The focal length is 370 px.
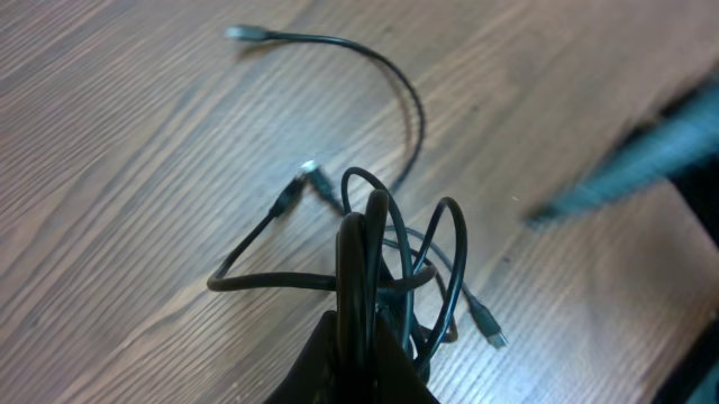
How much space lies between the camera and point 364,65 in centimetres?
32.4

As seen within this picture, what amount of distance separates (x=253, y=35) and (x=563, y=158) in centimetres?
30.5

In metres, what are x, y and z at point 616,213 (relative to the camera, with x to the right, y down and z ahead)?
(0.247, 0.011, 0.350)

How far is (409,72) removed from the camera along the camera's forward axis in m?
0.330

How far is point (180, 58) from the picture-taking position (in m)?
0.301

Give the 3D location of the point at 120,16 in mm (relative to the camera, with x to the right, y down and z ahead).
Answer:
(-197, -153, 297)

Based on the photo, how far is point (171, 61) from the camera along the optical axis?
0.300 metres

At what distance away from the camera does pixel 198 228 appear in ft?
0.957

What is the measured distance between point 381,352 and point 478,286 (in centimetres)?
27.4

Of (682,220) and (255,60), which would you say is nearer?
(255,60)

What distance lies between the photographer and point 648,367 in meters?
0.341

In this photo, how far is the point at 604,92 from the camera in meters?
0.360

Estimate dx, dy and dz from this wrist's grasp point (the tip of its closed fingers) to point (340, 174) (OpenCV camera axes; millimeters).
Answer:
(-16, -58, 217)

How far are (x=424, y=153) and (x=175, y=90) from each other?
0.216 m

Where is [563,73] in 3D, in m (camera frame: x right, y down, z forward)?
(0.198, -0.126, 0.354)

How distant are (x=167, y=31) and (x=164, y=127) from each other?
8.1 cm

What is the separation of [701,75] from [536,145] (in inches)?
8.21

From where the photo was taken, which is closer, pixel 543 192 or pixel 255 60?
pixel 255 60

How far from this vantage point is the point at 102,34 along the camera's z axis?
29.3 cm

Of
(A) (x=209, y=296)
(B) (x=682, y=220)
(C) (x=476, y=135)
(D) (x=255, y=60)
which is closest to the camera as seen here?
(A) (x=209, y=296)

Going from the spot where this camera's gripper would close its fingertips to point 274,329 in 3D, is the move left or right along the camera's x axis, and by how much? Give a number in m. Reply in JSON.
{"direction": "left", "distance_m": 0.068}

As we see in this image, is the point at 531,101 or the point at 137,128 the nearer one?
the point at 137,128

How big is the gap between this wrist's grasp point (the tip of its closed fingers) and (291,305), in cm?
21.5

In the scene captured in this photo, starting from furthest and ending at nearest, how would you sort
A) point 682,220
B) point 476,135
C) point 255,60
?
point 682,220 → point 476,135 → point 255,60

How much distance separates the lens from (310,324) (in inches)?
11.74

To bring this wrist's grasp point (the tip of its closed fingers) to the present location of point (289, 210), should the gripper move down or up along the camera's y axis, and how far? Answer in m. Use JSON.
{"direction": "up", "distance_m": 0.027}

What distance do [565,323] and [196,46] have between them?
1.335ft
